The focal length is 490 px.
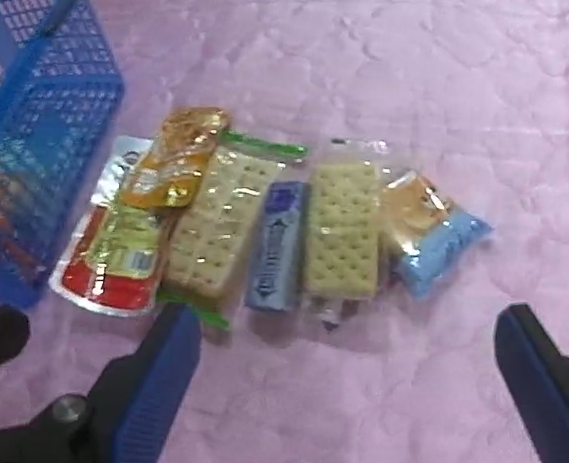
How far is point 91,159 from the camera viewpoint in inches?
14.59

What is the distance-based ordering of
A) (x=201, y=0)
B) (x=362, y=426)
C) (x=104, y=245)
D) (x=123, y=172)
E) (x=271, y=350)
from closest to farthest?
(x=362, y=426) < (x=271, y=350) < (x=104, y=245) < (x=123, y=172) < (x=201, y=0)

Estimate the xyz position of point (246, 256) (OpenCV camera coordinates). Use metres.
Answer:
(-0.024, 0.016, 0.307)

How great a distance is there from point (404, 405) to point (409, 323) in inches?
1.90

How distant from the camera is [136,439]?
0.263ft

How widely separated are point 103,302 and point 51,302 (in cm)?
5.9

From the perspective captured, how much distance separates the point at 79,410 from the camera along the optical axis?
0.079 m

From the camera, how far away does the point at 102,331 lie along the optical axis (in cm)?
30.8

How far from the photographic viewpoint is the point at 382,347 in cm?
27.1

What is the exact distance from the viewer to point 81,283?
1.001 feet

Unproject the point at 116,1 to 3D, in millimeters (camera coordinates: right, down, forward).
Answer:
(-190, -242, 465)

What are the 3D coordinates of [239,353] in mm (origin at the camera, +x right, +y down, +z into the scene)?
(-28, 73, 286)

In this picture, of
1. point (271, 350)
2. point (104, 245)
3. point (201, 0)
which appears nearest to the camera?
point (271, 350)

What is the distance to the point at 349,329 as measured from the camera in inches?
10.97

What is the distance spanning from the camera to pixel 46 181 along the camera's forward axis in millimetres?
317

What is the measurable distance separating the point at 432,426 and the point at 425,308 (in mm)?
70

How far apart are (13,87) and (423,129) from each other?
27.4 centimetres

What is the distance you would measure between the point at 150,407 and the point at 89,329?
0.248 meters

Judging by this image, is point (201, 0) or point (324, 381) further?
point (201, 0)

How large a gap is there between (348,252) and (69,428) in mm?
204

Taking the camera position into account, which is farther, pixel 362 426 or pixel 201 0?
pixel 201 0

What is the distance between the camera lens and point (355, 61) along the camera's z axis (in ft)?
1.195

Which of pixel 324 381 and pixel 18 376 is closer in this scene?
pixel 324 381
